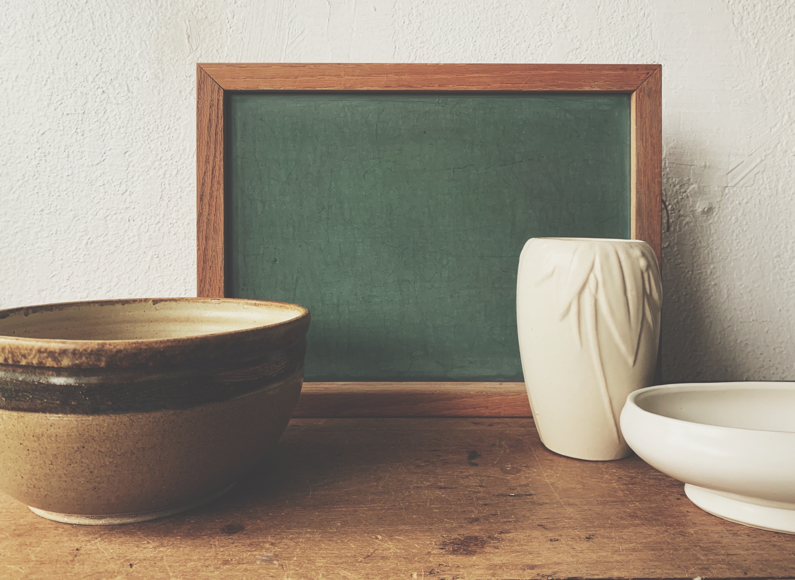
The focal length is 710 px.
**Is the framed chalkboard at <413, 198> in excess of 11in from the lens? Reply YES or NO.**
YES

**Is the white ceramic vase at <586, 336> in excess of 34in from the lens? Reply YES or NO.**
NO

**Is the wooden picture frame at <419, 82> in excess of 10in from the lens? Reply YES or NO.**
YES

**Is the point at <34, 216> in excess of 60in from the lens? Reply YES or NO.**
NO

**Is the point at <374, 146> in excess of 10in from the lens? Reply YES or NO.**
YES

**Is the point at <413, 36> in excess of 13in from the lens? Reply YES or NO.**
YES

